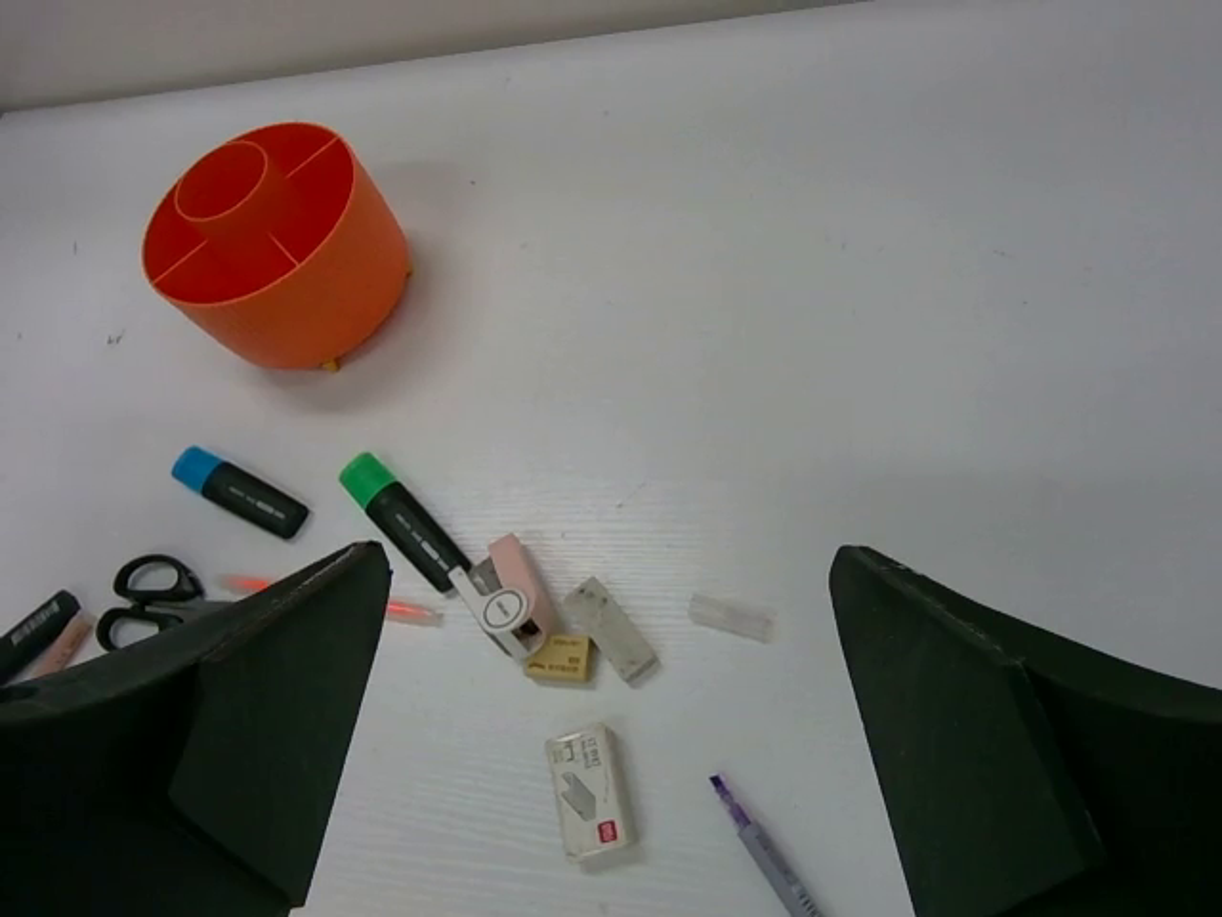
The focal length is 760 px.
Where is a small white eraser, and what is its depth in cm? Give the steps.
Location: (707, 612)
Endpoints: (690, 607), (771, 629)
Apparent size = √((771 − 690)² + (629 − 607)²) = 84 px
Real size ≈ 4.1 cm
Depth = focal length × real size ÷ apparent size = 760 × 4.1 ÷ 84 = 37.1 cm
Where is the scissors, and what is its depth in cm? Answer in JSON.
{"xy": [167, 606], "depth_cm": 45.7}
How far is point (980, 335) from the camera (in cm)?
41.6
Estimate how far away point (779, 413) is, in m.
0.423
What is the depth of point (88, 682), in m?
0.079
